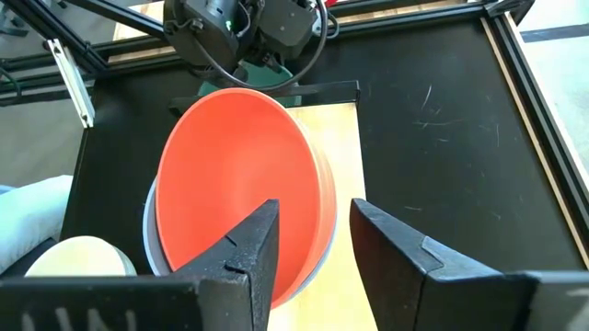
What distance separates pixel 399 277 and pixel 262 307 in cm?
3.4

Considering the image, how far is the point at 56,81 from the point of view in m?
0.589

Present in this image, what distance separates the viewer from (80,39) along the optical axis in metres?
0.513

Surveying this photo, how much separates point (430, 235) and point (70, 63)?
63.8 centimetres

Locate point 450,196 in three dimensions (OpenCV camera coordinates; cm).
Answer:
(22.1, 4.2, 42.3)

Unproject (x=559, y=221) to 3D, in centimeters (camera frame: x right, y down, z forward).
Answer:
(35.0, 7.2, 39.3)

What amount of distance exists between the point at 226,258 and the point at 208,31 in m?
0.259

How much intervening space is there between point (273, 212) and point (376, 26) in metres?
0.548

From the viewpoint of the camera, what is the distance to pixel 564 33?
1280 millimetres

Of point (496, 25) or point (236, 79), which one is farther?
point (496, 25)

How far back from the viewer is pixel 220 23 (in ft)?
0.885

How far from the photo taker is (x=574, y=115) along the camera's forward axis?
1200 mm

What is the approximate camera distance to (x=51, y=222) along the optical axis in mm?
746

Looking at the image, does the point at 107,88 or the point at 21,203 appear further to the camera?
the point at 21,203

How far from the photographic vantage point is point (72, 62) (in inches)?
20.37

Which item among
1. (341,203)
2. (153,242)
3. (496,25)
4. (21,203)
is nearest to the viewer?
(153,242)

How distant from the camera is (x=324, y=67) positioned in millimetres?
542

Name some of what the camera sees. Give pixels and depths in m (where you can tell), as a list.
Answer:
- red bowl (234, 175)
- blue-grey bowl (150, 241): 0.224 m
